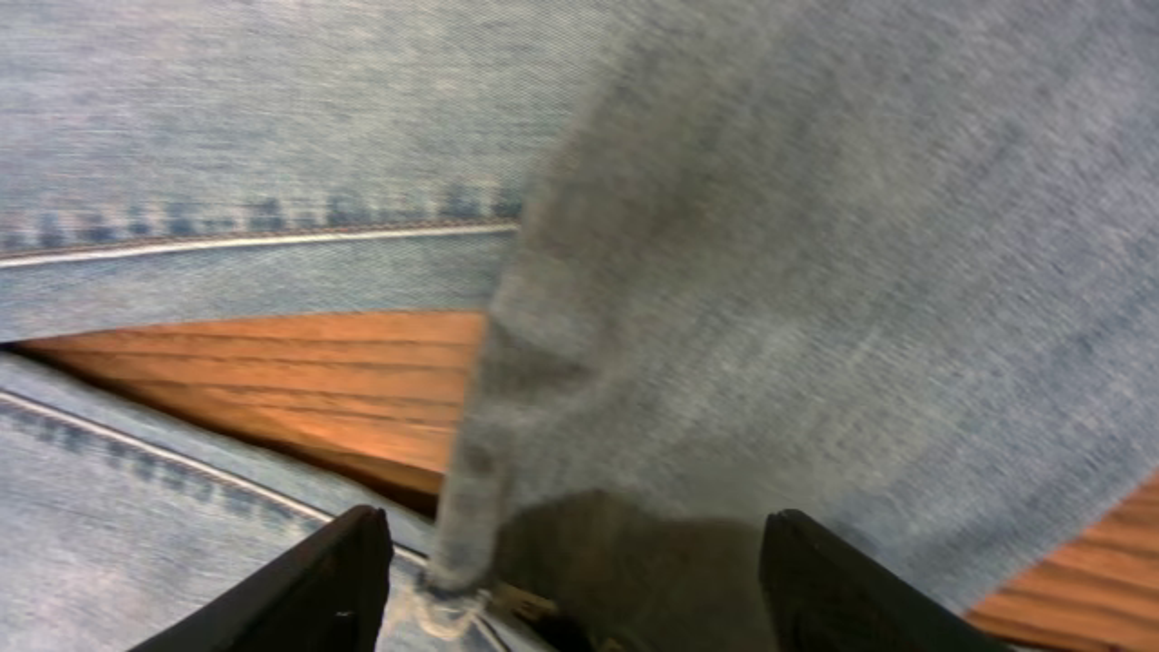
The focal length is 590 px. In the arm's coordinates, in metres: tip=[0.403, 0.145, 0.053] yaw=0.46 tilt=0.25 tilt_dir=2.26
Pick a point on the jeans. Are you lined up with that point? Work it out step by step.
Jeans: at (815, 308)
Where the gripper would land: (588, 413)
Offset right in the picture: about 0.056 m
Offset up in the picture: about 0.029 m
Picture right, in the arm's axes = (cos(yaw), sin(yaw)) = (cos(0.46), sin(0.46)) = (0.896, 0.444)
Picture up, in the arm's axes = (-sin(yaw), cos(yaw)) = (-0.444, 0.896)
Move = offset right * picture right + offset up * picture up = 0.056 * (0.896, 0.444) + 0.029 * (-0.444, 0.896) = (0.037, 0.051) m
Goal = tip + move = (0.403, 0.145) + (0.037, 0.051) = (0.440, 0.196) m
Distance to move = sqrt(0.037^2 + 0.051^2) = 0.063 m
Lined up (within 0.02 m)? 0.063 >= 0.02, so no
